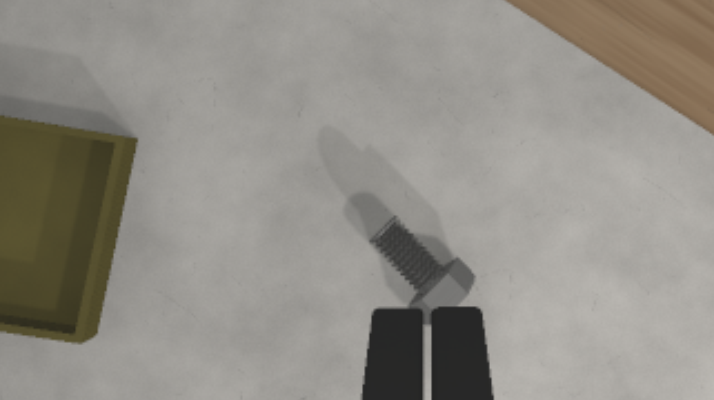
Q1. gap between jaw tips and the bolt?
Options: 0.27m | 0.55m | 1.13m
A1. 0.27m

Q2. gap between jaw tips and the tray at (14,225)?
Options: 0.35m | 0.18m | 0.05m | 0.10m
A2. 0.35m

Q3. gap between jaw tips and pixel (290,192)?
Options: 0.57m | 0.29m
A3. 0.29m

